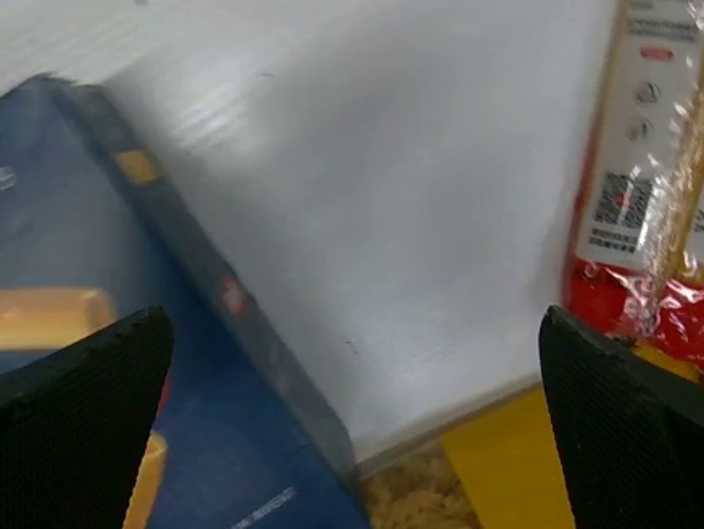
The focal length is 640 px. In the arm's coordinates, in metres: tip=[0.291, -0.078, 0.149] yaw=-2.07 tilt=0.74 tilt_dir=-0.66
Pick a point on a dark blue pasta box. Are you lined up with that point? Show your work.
Dark blue pasta box: pixel (31, 226)
Going straight down, the gripper lands at: (321, 235)
Error right in the picture ~ -0.093 m
Error up in the picture ~ 0.014 m
Picture right, in the arm's axes = (cos(yaw), sin(yaw)) = (cos(-2.07), sin(-2.07)) = (-0.479, -0.878)
Picture up, in the arm's axes = (-sin(yaw), cos(yaw)) = (0.878, -0.479)
Move = error right * picture right + error up * picture up = -0.093 * (-0.479, -0.878) + 0.014 * (0.878, -0.479) = (0.057, 0.075) m
Goal = tip + move = (0.291, -0.078) + (0.057, 0.075) = (0.348, -0.003) m
Distance to move = sqrt(0.057**2 + 0.075**2) = 0.094 m
Lined up (within 0.02 m)? 0.094 >= 0.02, so no
